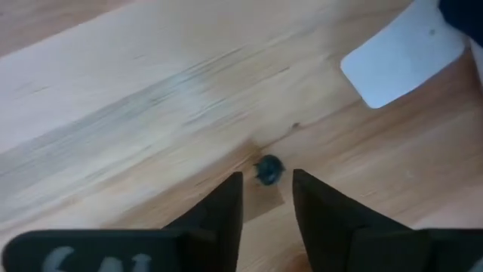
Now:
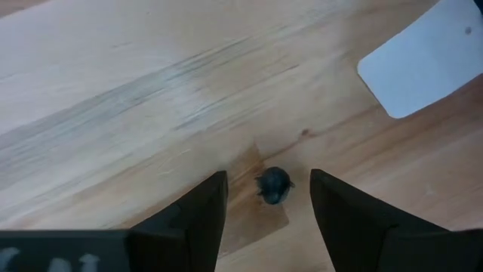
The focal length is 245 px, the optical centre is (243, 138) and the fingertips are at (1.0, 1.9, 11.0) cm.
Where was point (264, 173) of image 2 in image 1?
[261, 160]
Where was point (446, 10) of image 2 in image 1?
[412, 16]
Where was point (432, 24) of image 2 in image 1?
[403, 28]
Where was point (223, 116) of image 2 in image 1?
[225, 113]
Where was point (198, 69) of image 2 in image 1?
[203, 74]
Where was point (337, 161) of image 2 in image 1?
[325, 149]
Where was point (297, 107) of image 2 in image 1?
[289, 104]
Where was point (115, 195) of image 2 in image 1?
[137, 180]
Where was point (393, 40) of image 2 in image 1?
[370, 42]
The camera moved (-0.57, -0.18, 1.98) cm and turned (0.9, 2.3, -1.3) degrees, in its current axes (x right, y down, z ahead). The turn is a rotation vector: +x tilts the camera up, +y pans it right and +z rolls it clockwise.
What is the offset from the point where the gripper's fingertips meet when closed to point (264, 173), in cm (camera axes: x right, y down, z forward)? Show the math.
Same point in image 1: (261, 160)
Lens distortion: small, but the parallax is too slight for a reliable depth
Estimated depth ≈ 10.8 cm
Right of the camera = (x − centre x) × depth ÷ focal length = (264 − 243) × 10.8 ÷ 245 = 0.9 cm
Down from the camera = (y − centre y) × depth ÷ focal length = (173 − 138) × 10.8 ÷ 245 = 1.5 cm
From the fingertips = (right, down, depth) − fingertips = (0.9, 1.5, 10.8) − (1.0, 1.9, 11.0) = (-0.1, -0.4, -0.2) cm
Between the fingers? yes
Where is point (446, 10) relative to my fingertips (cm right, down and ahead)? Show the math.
Same point in image 1: (412, 16)
Lens distortion: small
Corrected for the turn = (412, 16) rotated by (-0.9, -2.3, 1.3) degrees = (399, 27)
Disparity in x = 399 − 446 = -47 px
Pixels from centre = 399 − 243 = 156 px
Depth = (focal length × move right − pixels from centre × move ahead) ÷ disparity = (245 × (-0.57) − 156 × 1.98) ÷ (-47) = (-139.65 − 308.88) ÷ (-47) = -448.53 ÷ (-47) = 9.5 cm
Right of the camera = (x − centre x) × depth ÷ focal length = (446 − 243) × 9.5 ÷ 245 = 7.9 cm
Down from the camera = (y − centre y) × depth ÷ focal length = (10 − 138) × 9.5 ÷ 245 = -5.0 cm
From the fingertips = (right, down, depth) − fingertips = (7.9, -5.0, 9.5) − (1.0, 1.9, 11.0) = (6.9, -6.9, -1.5) cm
Between the fingers? no
